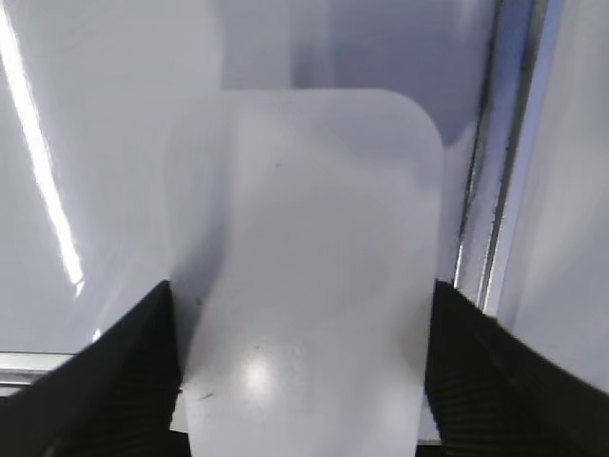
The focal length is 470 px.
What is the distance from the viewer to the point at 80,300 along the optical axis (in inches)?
7.94

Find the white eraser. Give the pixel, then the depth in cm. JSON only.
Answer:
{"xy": [304, 238], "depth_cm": 10.2}

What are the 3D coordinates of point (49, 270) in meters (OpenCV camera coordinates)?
(-0.107, 0.025, 0.195)

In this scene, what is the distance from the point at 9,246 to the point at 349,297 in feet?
0.51

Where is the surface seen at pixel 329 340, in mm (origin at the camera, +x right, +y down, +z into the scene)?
(5, 30, 109)

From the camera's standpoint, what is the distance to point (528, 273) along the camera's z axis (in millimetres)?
191

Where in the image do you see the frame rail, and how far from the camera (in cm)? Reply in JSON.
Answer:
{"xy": [495, 190], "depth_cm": 16.6}

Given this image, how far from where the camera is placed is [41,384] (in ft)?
0.25

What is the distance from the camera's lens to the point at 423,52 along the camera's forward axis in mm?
148

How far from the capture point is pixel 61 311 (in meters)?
0.20

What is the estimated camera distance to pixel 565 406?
2.65 inches

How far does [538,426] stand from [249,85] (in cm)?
12.6

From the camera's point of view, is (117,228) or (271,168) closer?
(271,168)

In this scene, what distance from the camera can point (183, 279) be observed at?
0.347 feet

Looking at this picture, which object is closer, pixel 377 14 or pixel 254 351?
pixel 254 351

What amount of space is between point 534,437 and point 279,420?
6.9 cm

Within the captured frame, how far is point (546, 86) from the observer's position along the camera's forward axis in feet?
0.50

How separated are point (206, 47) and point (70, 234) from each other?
9.4 centimetres

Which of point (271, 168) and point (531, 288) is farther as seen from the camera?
point (531, 288)
